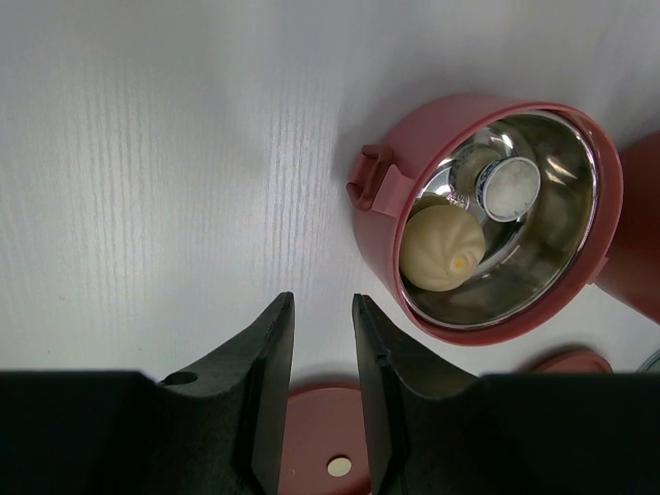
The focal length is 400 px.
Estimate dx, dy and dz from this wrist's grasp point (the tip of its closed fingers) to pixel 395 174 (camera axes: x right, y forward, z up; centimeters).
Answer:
(3.3, 4.6, 5.6)

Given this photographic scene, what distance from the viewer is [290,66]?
0.704ft

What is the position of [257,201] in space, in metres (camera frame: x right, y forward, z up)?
(-0.044, 0.241, 0.030)

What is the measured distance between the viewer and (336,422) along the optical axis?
12.86 inches

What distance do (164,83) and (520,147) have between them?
8.33 inches

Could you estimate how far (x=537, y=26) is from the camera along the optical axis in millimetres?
241

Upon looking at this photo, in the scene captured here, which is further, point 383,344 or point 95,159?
point 95,159

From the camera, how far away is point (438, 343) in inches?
13.00

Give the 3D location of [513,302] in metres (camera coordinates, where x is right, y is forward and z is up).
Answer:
(0.120, 0.266, -0.034)

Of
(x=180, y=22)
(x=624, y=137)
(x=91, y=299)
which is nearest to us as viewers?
(x=180, y=22)

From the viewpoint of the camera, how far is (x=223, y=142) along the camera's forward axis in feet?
0.728

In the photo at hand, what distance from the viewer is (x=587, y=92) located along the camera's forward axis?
0.884 ft

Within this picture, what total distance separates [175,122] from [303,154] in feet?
0.234

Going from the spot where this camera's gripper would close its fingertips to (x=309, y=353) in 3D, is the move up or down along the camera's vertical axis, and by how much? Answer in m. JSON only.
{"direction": "down", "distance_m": 0.056}

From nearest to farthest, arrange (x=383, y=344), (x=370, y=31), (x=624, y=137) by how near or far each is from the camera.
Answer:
(x=383, y=344) → (x=370, y=31) → (x=624, y=137)

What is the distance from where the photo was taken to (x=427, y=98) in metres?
0.242

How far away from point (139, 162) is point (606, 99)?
30.6 cm

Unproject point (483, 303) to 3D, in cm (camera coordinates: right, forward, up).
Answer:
(10.2, 27.0, -3.5)

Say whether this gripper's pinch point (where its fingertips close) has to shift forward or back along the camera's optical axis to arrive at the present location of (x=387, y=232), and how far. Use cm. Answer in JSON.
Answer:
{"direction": "forward", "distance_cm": 6.1}

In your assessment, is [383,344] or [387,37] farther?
[387,37]

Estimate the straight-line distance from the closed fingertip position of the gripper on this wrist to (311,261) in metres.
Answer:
0.119

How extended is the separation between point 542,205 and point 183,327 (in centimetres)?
25.2

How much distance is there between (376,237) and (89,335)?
187 millimetres

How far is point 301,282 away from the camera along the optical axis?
27.2cm

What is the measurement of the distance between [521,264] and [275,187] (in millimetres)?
176

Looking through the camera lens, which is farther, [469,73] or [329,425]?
[329,425]

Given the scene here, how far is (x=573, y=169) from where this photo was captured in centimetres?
23.7
